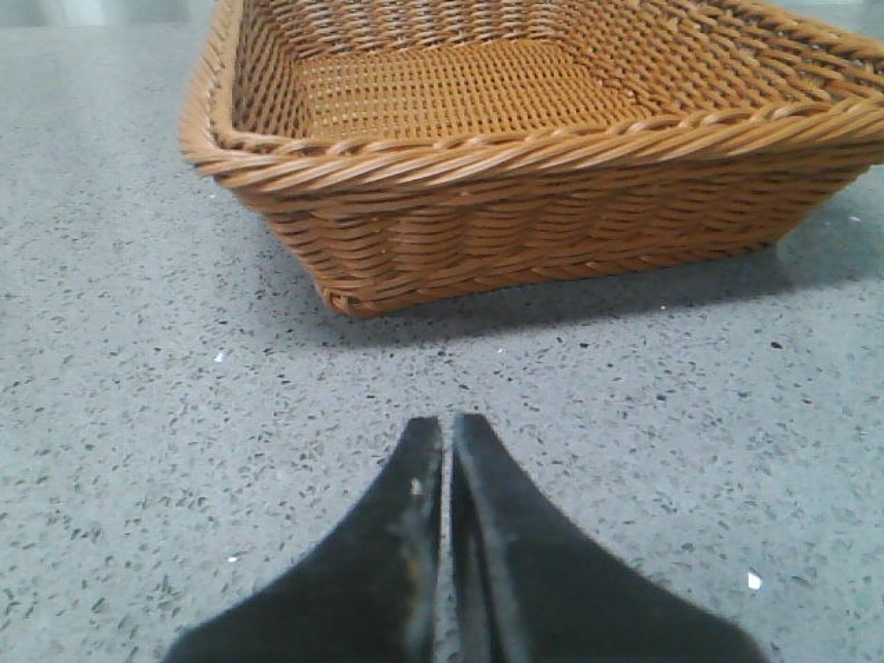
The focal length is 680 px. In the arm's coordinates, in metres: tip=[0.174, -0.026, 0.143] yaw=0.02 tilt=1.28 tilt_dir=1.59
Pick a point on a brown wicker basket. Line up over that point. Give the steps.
Brown wicker basket: pixel (525, 206)
Spot straight below the gripper: (434, 614)
Error right in the image ≈ 0.023 m
Error up in the image ≈ 0.095 m
Image right, in the arm's axes = (cos(yaw), sin(yaw)) = (cos(0.02), sin(0.02)) = (1.000, 0.020)
Image up, in the arm's axes = (-sin(yaw), cos(yaw)) = (-0.020, 1.000)
Move = error right × image right + error up × image up = 0.023 × (1.000, 0.020) + 0.095 × (-0.020, 1.000) = (0.021, 0.095) m
New position = tip + move = (0.174, -0.026) + (0.021, 0.095) = (0.195, 0.069) m
Length of the move = √(0.021² + 0.095²) = 0.097 m
Lined up to begin with (within 0.02 m)? 0.097 ≥ 0.02, so no
